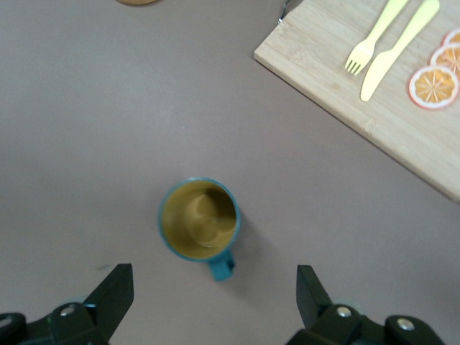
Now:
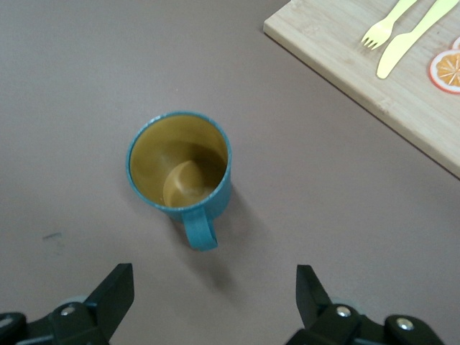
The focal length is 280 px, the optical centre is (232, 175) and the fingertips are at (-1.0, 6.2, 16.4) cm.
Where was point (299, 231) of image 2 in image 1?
[301, 244]
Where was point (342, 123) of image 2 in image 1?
[332, 144]
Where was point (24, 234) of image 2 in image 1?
[82, 267]
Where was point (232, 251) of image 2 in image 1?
[246, 266]
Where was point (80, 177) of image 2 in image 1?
[117, 219]
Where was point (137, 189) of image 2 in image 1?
[169, 243]
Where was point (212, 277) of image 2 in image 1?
[232, 288]
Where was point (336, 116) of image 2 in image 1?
[326, 138]
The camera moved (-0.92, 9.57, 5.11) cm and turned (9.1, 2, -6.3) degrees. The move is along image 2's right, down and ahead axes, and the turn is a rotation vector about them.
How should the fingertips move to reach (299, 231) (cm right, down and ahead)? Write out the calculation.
Match in image 1: (301, 244)
Lens distortion: small
Corrected for the turn = (301, 244) rotated by (-9.1, -2, 6.3) degrees = (283, 300)
Shift in y = 300 − 231 = 69 px
Pixels from centre = 300 − 175 = 125 px
Depth = (focal length × move down − pixels from centre × move ahead) ÷ shift = (280 × 9.57 − 125 × 5.11) ÷ 69 = (2679.6 − 638.75) ÷ 69 = 2040.85 ÷ 69 = 29.6 cm
Right of the camera = (x − centre x) × depth ÷ focal length = (299 − 232) × 29.6 ÷ 280 = 7.1 cm
Down from the camera = (y − centre y) × depth ÷ focal length = (231 − 175) × 29.6 ÷ 280 = 5.9 cm
From the fingertips = (right, down, depth) − fingertips = (7.1, 5.9, 29.6) − (-1.0, 6.2, 16.4) = (8.1, -0.3, 13.2) cm
If I closed now, would that point be between the fingertips? no
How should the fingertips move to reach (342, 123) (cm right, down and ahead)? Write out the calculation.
Match in image 1: (332, 144)
Lens distortion: small
Corrected for the turn = (332, 144) rotated by (-9.1, -2, 6.3) degrees = (321, 199)
Shift in y = 199 − 123 = 76 px
Pixels from centre = 199 − 175 = 24 px
Depth = (focal length × move down − pixels from centre × move ahead) ÷ shift = (280 × 9.57 − 24 × 5.11) ÷ 76 = (2679.6 − 122.64) ÷ 76 = 2556.96 ÷ 76 = 33.6 cm
Right of the camera ≈ 13.4 cm
Down from the camera ≈ -6.4 cm
From the fingertips = (right, down, depth) − fingertips = (13.4, -6.4, 33.6) − (-1.0, 6.2, 16.4) = (14.4, -12.6, 17.2) cm
If I closed now, would that point be between the fingertips? no
